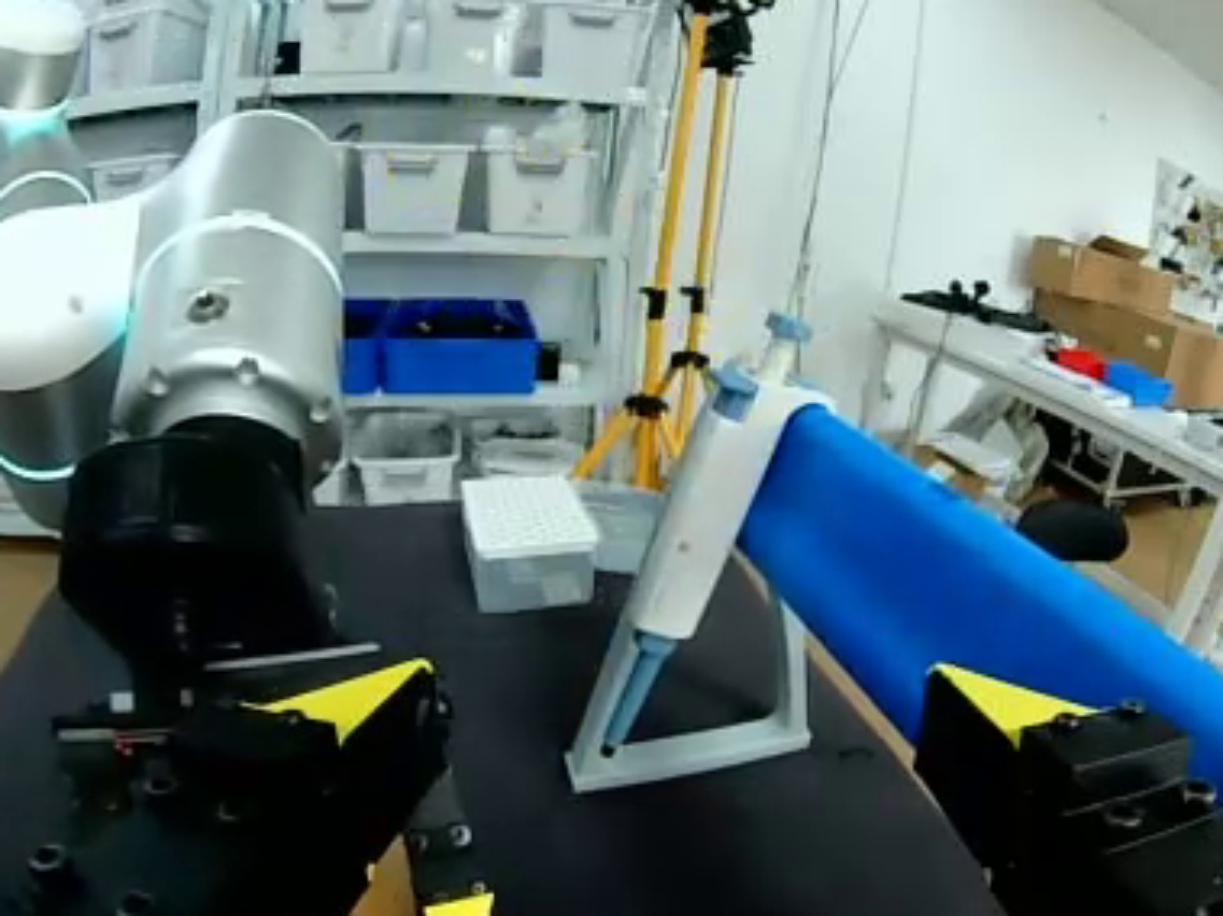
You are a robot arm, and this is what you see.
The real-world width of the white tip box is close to 11 centimetres.
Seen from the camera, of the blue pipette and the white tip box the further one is the white tip box.
